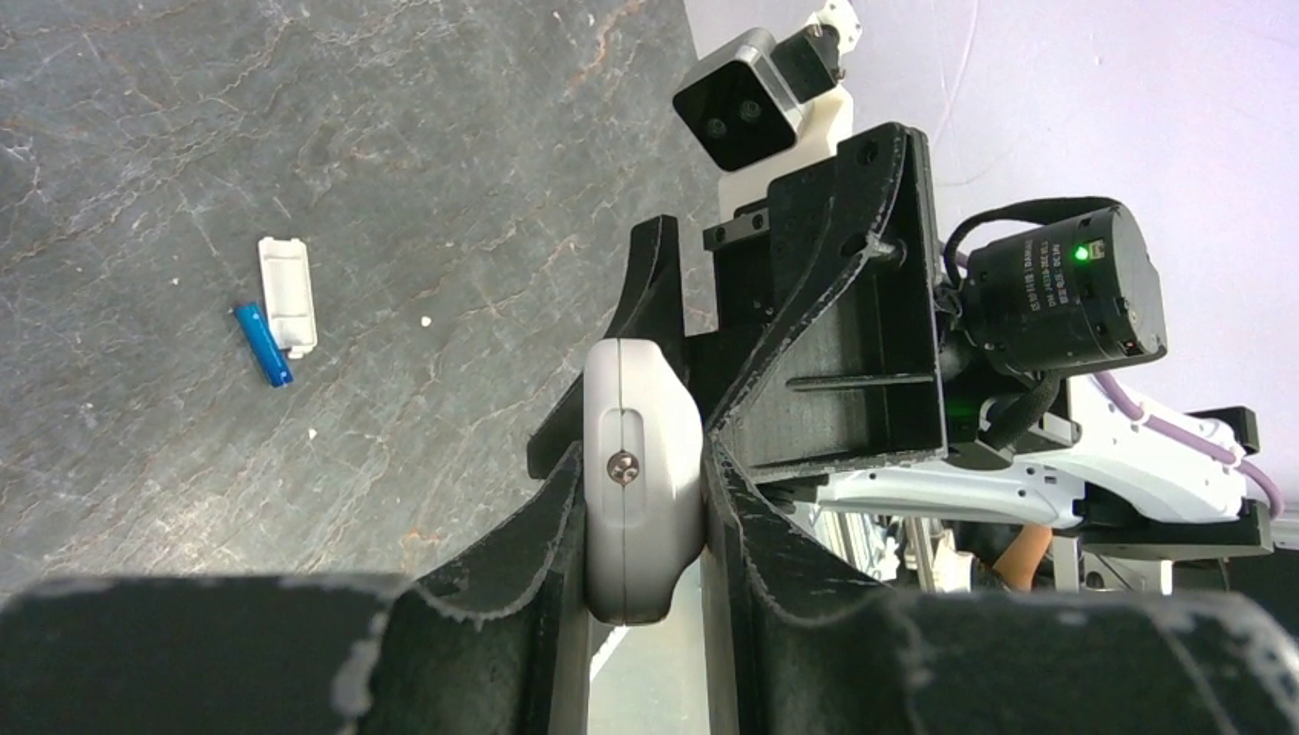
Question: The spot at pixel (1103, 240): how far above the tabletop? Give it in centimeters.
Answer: Approx. 35.2 cm.

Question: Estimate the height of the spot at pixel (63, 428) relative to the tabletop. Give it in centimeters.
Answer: Approx. 0.0 cm.

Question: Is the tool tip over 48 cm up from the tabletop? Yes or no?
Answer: No.

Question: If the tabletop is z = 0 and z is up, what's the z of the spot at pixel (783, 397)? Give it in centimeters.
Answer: Approx. 27.7 cm.

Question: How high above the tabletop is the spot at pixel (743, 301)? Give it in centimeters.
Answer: Approx. 22.9 cm.

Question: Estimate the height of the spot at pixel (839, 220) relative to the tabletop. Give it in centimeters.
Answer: Approx. 28.5 cm.

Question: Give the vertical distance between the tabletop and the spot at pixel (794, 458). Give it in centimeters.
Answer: Approx. 27.8 cm.

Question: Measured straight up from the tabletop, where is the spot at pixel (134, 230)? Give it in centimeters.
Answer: Approx. 0.0 cm.

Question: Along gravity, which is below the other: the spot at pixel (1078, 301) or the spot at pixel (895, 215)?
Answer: The spot at pixel (895, 215).

